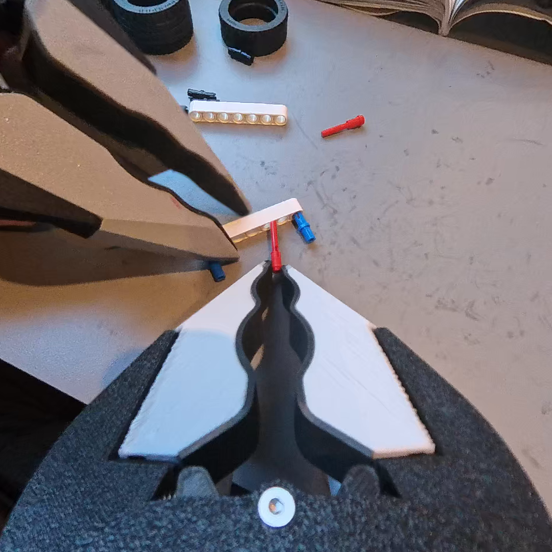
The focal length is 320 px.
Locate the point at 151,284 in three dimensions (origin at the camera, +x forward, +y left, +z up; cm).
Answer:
(15.4, 5.9, -0.5)

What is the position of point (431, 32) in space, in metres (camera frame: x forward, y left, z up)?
(0.230, -0.105, 0.162)

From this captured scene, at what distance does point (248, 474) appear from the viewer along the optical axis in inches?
4.81

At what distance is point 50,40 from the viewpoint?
10.7 cm

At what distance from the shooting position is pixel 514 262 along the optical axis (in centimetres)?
16.3

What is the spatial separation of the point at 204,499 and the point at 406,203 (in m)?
0.167

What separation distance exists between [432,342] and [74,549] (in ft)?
0.473

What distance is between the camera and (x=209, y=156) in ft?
0.464

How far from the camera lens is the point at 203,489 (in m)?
0.054

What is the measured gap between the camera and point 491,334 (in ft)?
0.485

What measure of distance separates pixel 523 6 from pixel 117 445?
302mm

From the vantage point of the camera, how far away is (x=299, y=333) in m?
0.103

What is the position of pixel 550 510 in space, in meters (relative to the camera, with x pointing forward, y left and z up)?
(0.119, -0.110, -0.094)

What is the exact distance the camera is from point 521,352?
145 mm

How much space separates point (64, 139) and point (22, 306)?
3.47 inches

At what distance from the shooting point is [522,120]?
20.1 cm

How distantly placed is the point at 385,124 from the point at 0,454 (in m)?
0.331
